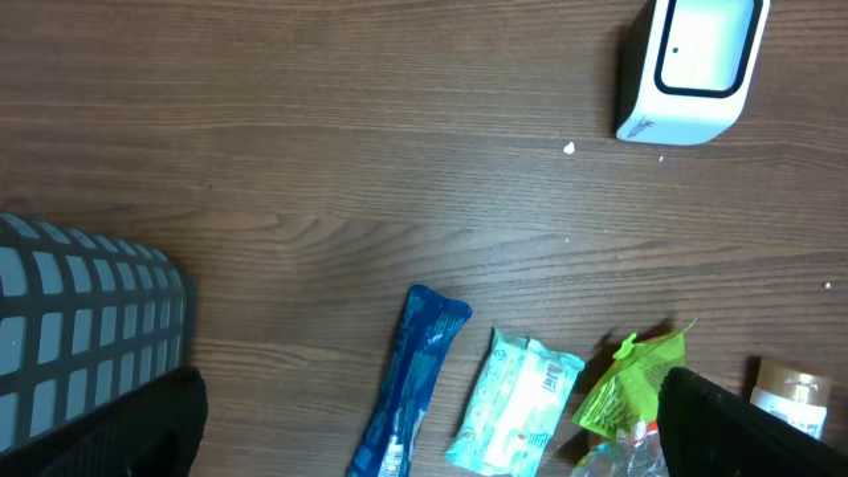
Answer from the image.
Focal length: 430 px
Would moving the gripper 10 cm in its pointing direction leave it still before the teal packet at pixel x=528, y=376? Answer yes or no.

Yes.

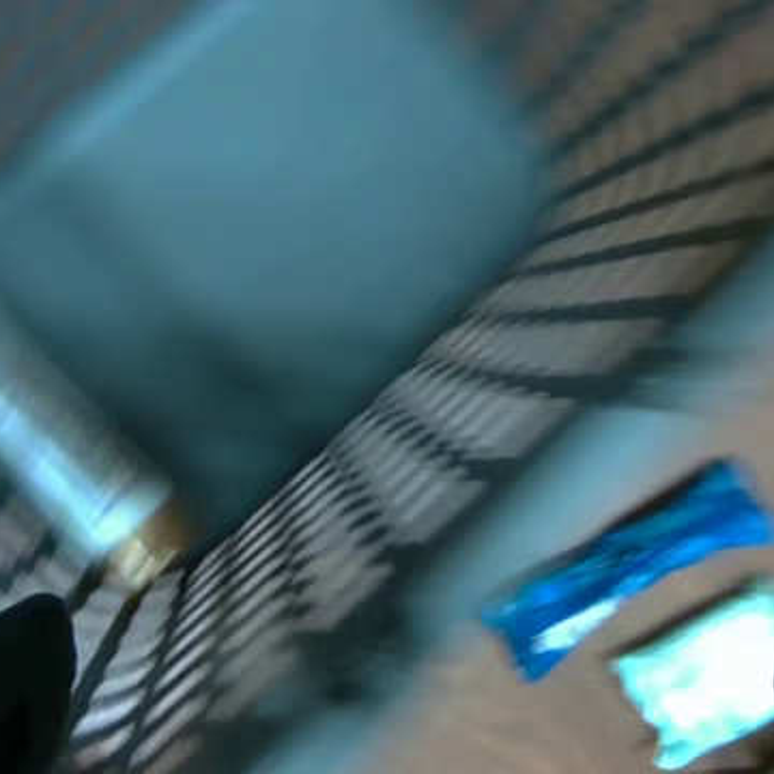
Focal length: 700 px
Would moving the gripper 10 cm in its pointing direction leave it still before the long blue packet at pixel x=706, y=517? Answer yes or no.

Yes.

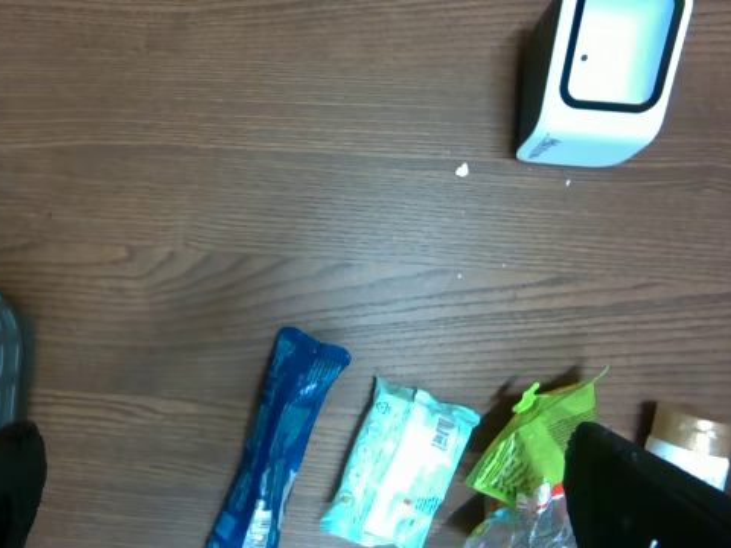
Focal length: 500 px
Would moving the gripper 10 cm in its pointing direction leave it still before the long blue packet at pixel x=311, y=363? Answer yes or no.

Yes.

